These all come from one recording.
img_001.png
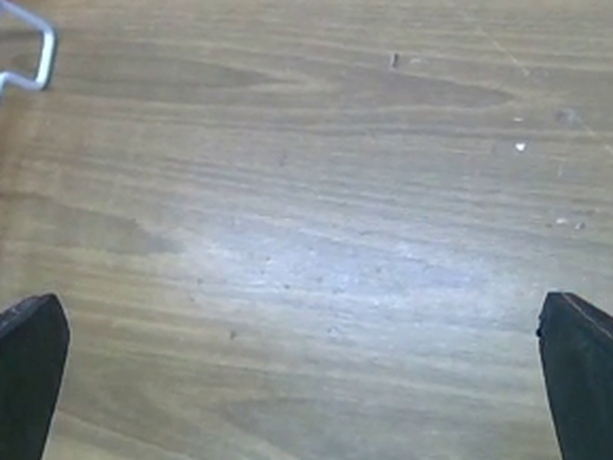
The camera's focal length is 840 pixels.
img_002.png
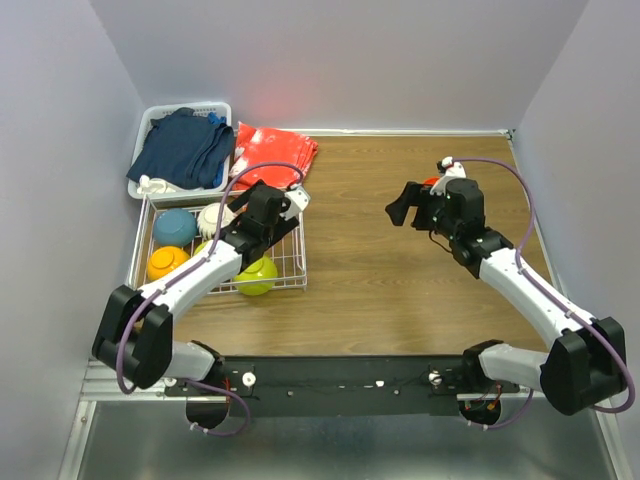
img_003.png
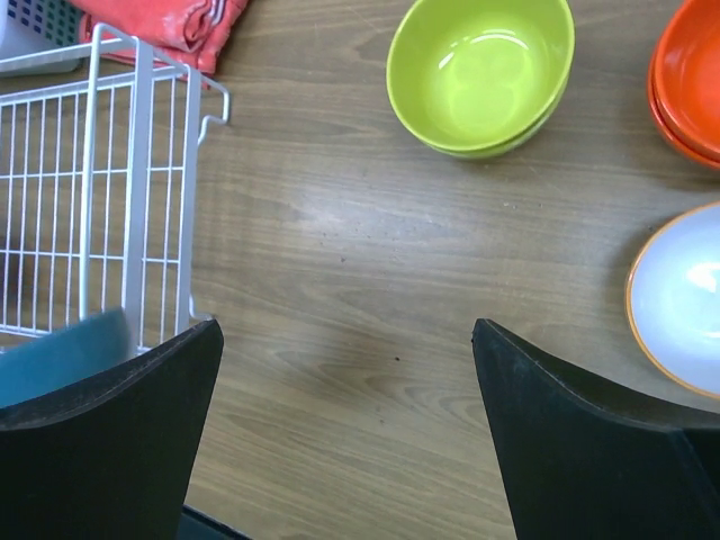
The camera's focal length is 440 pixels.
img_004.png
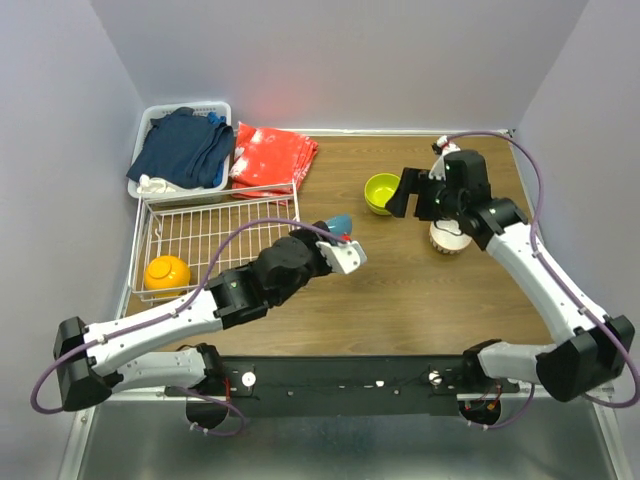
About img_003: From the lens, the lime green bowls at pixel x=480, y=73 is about 0.306 m away.
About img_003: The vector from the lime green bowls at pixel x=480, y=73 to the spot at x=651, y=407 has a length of 0.286 m.
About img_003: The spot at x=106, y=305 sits 0.493 m from the camera.
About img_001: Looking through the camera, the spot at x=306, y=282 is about 0.343 m away.
